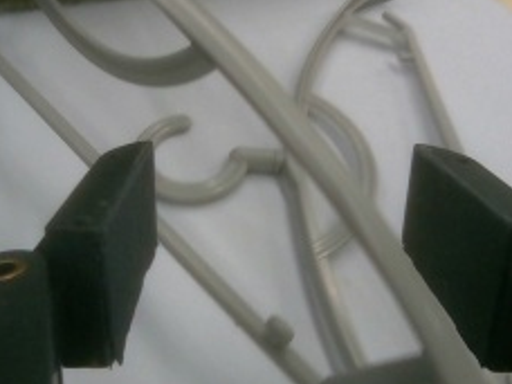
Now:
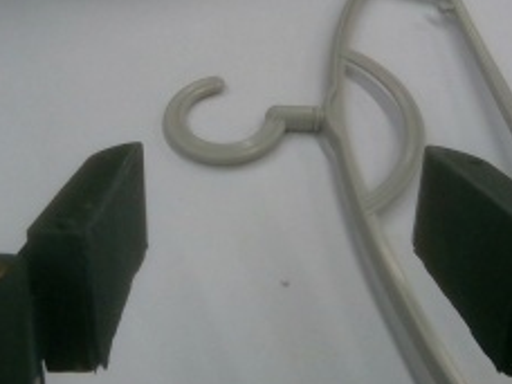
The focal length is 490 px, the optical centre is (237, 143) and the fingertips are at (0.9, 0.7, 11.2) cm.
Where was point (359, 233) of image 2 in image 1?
[310, 276]
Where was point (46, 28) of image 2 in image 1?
[20, 56]
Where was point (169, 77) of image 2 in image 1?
[138, 113]
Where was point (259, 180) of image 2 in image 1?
[219, 220]
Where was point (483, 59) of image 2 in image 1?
[437, 108]
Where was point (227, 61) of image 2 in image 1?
[196, 101]
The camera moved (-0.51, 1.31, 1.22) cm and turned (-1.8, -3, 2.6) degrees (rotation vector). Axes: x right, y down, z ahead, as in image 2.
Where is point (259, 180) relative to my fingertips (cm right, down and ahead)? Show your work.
Match in image 1: (219, 220)
Lens distortion: small
Corrected for the turn = (219, 220) rotated by (1.8, 3, -2.6) degrees = (248, 204)
Disparity in y = 204 - 180 = 24 px
Pixels from centre = 204 - 143 = 61 px
Depth = (focal length * move down - pixels from centre * move ahead) / disparity = (490 * 1.31 - 61 * 1.22) / 24 = (641.9 - 74.42) / 24 = 567.48 / 24 = 23.6 cm
Right of the camera = (x - centre x) * depth / focal length = (259 - 237) * 23.6 / 490 = 1.1 cm
Down from the camera = (y - centre y) * depth / focal length = (180 - 143) * 23.6 / 490 = 1.8 cm
Offset = (right, down, depth) - fingertips = (1.1, 1.8, 23.6) - (0.9, 0.7, 11.2) = (0.2, 1.1, 12.4) cm
Is that point where the fingertips would close? no
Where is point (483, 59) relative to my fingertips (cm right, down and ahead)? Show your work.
Match in image 1: (437, 108)
Lens distortion: small
Corrected for the turn = (437, 108) rotated by (1.8, 3, -2.6) degrees = (466, 82)
Disparity in y = 82 - 59 = 23 px
Pixels from centre = 82 - 143 = -61 px
Depth = (focal length * move down - pixels from centre * move ahead) / disparity = (490 * 1.31 - (-61) * 1.22) / 23 = (641.9 - (-74.42)) / 23 = 716.32 / 23 = 31.1 cm
Right of the camera ≈ 15.8 cm
Down from the camera ≈ -5.4 cm
Offset = (right, down, depth) - fingertips = (15.8, -5.4, 31.1) - (0.9, 0.7, 11.2) = (14.9, -6.1, 19.9) cm
Is that point where the fingertips would close? no
